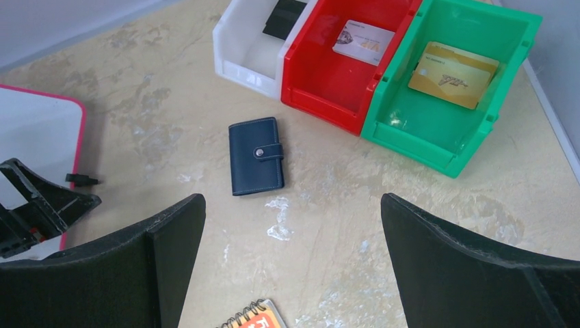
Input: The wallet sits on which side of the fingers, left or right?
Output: left
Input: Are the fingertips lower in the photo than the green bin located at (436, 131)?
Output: yes
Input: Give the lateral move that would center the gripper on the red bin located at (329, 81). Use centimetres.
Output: 5 cm right
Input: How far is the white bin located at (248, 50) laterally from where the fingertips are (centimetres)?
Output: 7 cm left
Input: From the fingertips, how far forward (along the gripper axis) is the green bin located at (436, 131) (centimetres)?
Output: about 19 cm
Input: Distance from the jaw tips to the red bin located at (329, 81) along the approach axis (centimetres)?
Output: about 28 cm
